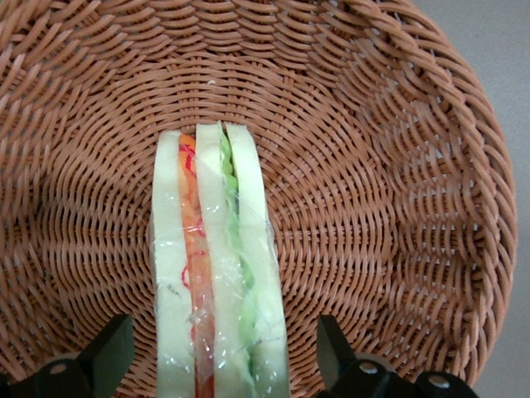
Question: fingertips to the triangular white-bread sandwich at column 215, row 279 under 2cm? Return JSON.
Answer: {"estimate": false}

